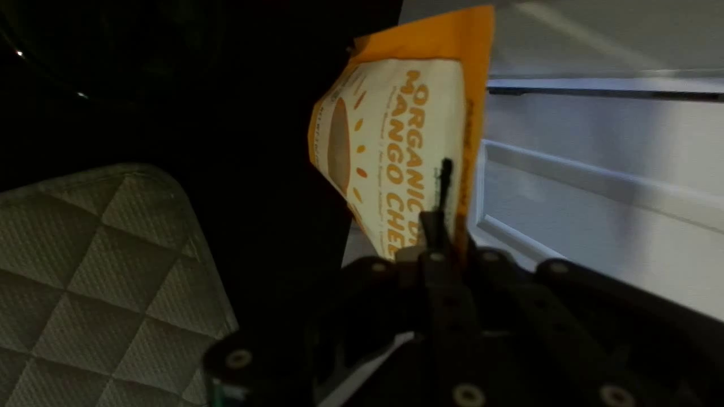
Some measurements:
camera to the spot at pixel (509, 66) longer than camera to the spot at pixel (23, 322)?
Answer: Yep
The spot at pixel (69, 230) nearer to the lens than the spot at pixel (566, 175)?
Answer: Yep
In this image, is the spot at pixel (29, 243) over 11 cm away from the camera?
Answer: Yep
